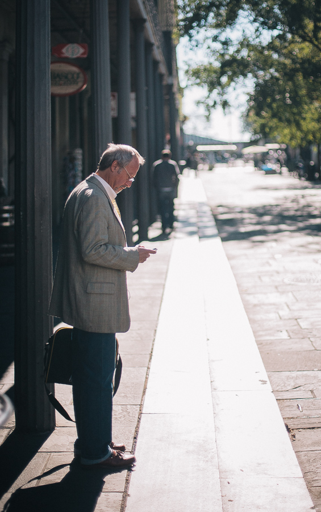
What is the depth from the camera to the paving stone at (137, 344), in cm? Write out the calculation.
Edge pixels: (117, 337), (154, 337)
Physical size across the line of sight ≈ 34.8 cm
Apparent size = 154 − 117 = 37 px
Focal length ≈ 600 px
Distance from the camera = focal length × physical size / apparent size = 600 × 34.8 / 37 = 564.3 cm
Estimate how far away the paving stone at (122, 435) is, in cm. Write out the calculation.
Edge pixels: (128, 424), (128, 451)
Physical size across the line of sight ≈ 16.8 cm
Apparent size = 451 − 424 = 27 px
Distance from the camera = focal length × physical size / apparent size = 600 × 16.8 / 27 = 373.3 cm
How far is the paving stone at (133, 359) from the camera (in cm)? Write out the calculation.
Edge pixels: (120, 354), (150, 355)
Physical size across the line of sight ≈ 26.1 cm
Apparent size = √((150 − 120)² + (355 − 354)²) = 30 px
Distance from the camera = focal length × physical size / apparent size = 600 × 26.1 / 30 = 522.0 cm
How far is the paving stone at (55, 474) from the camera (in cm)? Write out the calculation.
Edge pixels: (34, 485), (72, 454)
Physical size across the line of sight ≈ 27.5 cm
Apparent size = √((72 − 34)² + (485 − 454)²) = 49 px
Distance from the camera = focal length × physical size / apparent size = 600 × 27.5 / 49 = 336.7 cm
